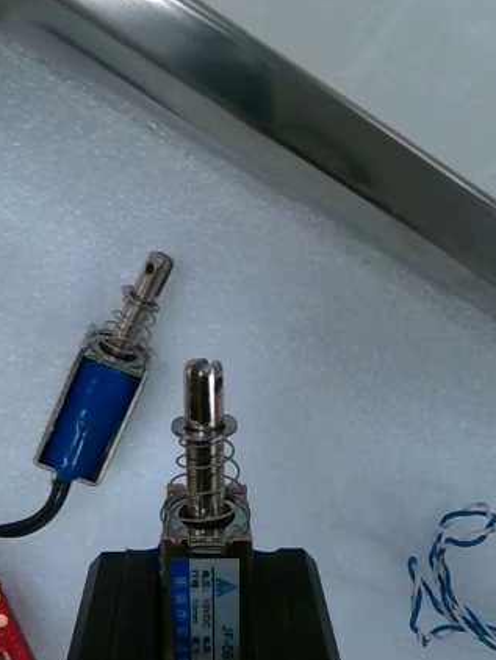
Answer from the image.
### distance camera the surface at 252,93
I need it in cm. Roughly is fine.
Around 10 cm

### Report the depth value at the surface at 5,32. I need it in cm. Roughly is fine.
Around 11 cm

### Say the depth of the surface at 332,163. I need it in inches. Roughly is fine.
Around 4 in

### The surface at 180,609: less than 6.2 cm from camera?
No

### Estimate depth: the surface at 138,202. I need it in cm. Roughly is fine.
Around 13 cm

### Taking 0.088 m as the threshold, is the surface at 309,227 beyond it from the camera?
Yes

